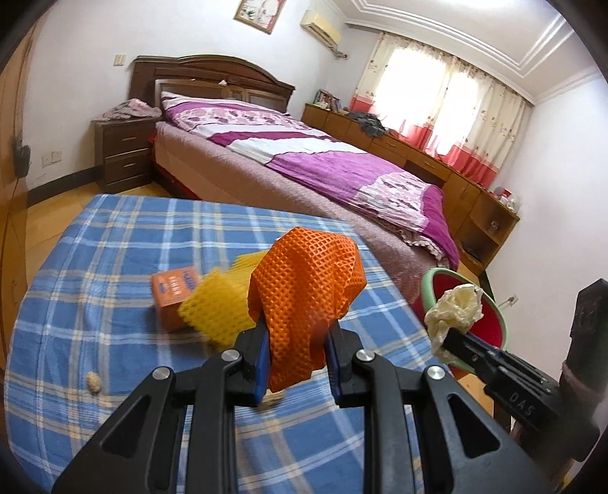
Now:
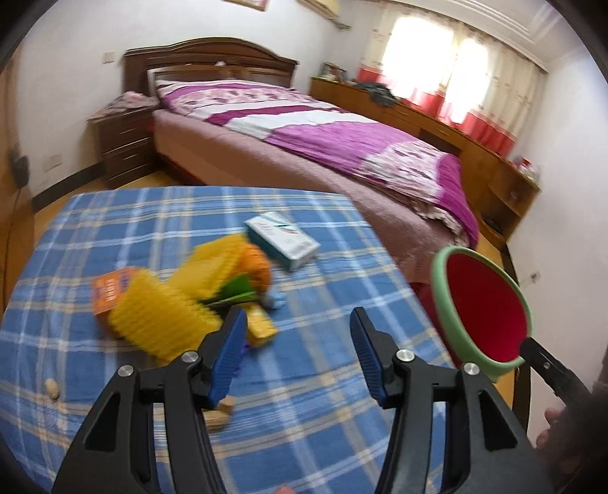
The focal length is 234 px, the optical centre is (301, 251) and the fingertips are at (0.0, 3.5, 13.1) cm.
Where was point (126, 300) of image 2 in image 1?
[198, 294]
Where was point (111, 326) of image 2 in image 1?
[180, 318]
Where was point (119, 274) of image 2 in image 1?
[181, 272]
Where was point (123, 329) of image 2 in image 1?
[193, 320]
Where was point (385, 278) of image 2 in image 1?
[385, 291]
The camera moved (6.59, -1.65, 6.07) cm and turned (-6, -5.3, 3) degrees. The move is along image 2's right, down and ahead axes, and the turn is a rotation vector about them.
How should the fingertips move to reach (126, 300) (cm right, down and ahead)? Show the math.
Match in image 1: (198, 294)
Lens distortion: too large to triangulate
Depth by eye ≈ 14.1 cm
Right of the camera ≈ -13.5 cm
Down from the camera ≈ 3.8 cm
Offset = (right, down, depth) - fingertips = (-13.5, 3.8, 14.1) - (0.0, 3.5, 13.1) = (-13.5, 0.3, 1.0) cm
Would the fingertips close on that exact spot? no
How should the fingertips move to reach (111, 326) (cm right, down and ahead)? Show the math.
Match in image 1: (180, 318)
Lens distortion: too large to triangulate
Depth by eye ≈ 14.8 cm
Right of the camera ≈ -16.8 cm
Down from the camera ≈ 6.7 cm
Offset = (right, down, depth) - fingertips = (-16.8, 6.7, 14.8) - (0.0, 3.5, 13.1) = (-16.8, 3.2, 1.7) cm
Would the fingertips close on that exact spot? no
